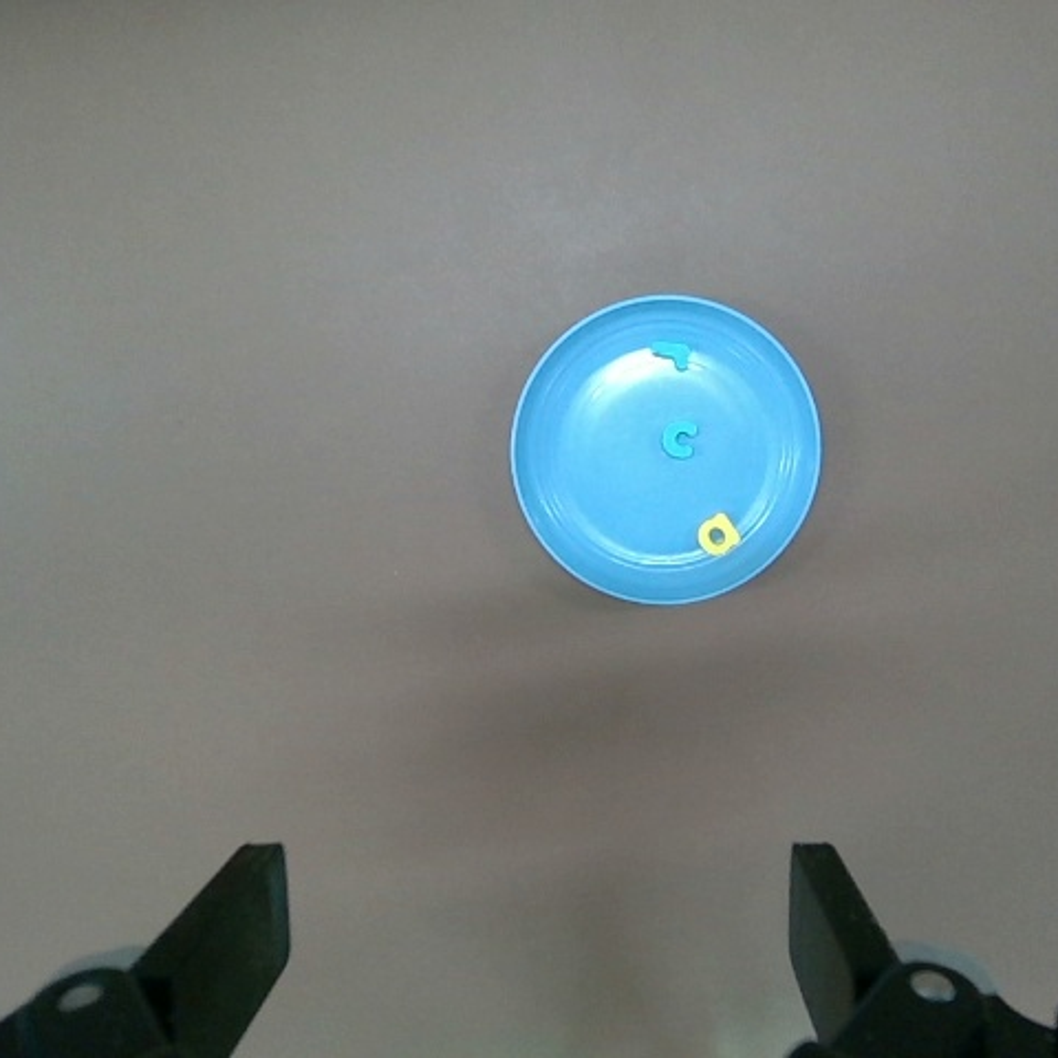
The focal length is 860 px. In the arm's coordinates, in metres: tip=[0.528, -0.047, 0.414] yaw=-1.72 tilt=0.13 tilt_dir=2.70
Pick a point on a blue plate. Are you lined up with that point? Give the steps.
Blue plate: pixel (585, 468)
Going straight down, the gripper lands at: (602, 502)
Offset right in the image ≈ -0.010 m
Offset up in the image ≈ 0.023 m
Image right, in the arm's axes = (cos(yaw), sin(yaw)) = (cos(-1.72), sin(-1.72)) = (-0.149, -0.989)
Image up, in the arm's axes = (-sin(yaw), cos(yaw)) = (0.989, -0.149)
Move = offset right × image right + offset up × image up = -0.010 × (-0.149, -0.989) + 0.023 × (0.989, -0.149) = (0.024, 0.006) m
Target = tip + move = (0.528, -0.047) + (0.024, 0.006) = (0.552, -0.041) m
Length of the move = √(0.024² + 0.006²) = 0.025 m
Lined up (within 0.02 m)? 0.025 ≥ 0.02, so no
